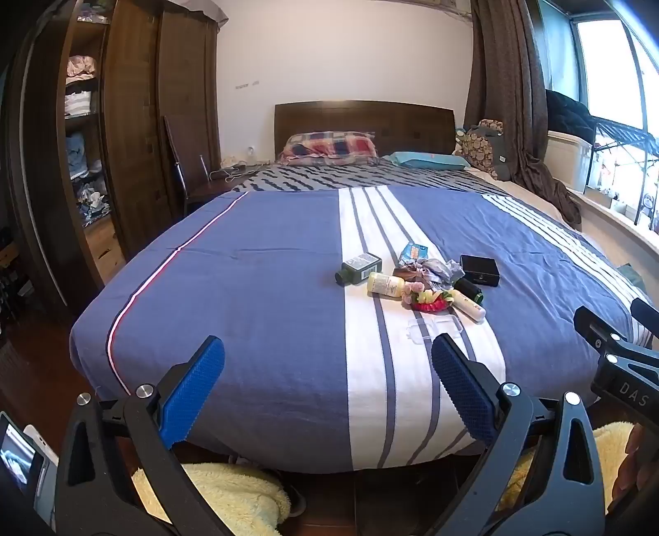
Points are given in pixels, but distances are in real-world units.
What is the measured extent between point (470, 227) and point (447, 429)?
53.8 centimetres

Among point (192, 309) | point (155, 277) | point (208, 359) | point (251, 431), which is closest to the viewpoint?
point (208, 359)

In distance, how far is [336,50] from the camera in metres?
1.505

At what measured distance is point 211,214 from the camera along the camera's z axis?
2.479 feet

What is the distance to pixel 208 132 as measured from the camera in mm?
1779

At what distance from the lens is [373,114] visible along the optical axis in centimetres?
171.9

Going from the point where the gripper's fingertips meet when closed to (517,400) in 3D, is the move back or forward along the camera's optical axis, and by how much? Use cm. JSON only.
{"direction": "back", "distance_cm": 8.0}

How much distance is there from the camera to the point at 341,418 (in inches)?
9.73

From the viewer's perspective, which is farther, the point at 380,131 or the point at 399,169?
the point at 380,131

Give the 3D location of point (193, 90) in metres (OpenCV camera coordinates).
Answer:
(-1.064, -1.363, 1.412)

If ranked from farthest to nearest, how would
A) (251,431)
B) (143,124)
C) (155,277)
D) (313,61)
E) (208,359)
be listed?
(313,61) > (143,124) > (155,277) > (251,431) > (208,359)

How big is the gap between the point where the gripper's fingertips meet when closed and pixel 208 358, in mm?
64

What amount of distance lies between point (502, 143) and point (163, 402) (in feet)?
6.479

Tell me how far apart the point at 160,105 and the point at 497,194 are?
6.559ft

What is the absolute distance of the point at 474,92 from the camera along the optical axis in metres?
1.499

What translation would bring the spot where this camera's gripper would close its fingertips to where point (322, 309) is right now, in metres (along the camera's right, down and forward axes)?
(-0.011, 0.027, 0.225)

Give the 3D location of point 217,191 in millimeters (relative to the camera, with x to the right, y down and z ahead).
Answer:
(-699, -464, 1418)

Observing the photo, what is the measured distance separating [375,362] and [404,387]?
0.045 metres

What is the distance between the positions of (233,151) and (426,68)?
1823mm

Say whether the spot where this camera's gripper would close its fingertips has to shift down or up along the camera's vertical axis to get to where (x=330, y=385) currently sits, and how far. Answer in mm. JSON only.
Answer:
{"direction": "down", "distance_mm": 95}

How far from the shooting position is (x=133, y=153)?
1005 mm

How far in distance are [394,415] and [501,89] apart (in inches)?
79.33

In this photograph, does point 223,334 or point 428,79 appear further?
point 428,79

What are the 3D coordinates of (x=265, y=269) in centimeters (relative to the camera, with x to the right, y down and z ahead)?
(-12.0, 0.5, 45.9)

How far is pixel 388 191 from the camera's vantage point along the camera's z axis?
3.066 ft

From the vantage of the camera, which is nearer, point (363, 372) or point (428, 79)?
point (363, 372)

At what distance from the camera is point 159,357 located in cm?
27.5
